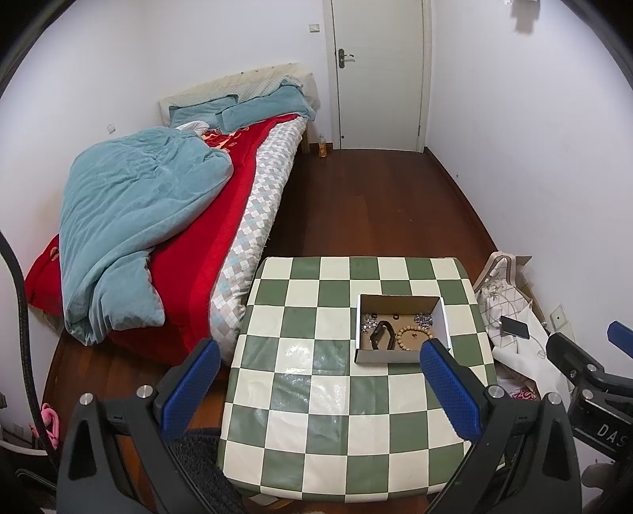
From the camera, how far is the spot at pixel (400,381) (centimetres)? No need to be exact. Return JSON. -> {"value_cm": 43}
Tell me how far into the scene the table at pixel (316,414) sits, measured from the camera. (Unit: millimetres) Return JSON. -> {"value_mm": 398}
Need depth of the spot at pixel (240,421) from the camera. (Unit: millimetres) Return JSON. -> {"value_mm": 389}
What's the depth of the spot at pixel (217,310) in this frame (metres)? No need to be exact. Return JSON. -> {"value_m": 0.55}
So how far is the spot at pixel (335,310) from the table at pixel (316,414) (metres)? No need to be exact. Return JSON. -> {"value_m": 0.24}
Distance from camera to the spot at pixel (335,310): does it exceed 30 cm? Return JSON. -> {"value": true}
